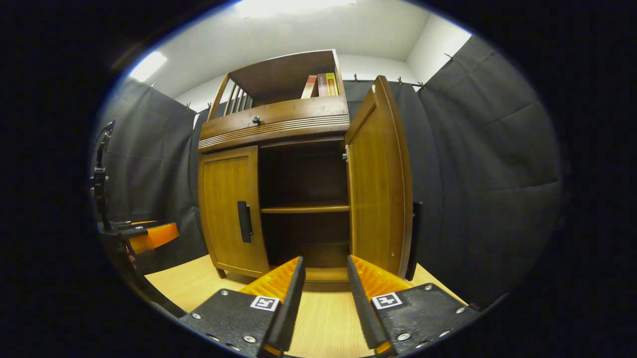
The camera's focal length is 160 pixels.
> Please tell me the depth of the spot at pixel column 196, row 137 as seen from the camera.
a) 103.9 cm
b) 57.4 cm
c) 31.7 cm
a)
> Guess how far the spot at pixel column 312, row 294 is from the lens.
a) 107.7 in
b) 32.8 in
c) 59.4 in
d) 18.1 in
d)
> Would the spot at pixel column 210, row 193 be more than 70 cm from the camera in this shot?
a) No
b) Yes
a)
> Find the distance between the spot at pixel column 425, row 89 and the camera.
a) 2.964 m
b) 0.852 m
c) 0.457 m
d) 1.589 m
b)
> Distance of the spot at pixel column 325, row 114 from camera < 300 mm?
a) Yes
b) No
b)
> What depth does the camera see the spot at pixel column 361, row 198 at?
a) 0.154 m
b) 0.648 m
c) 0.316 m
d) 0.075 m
c)
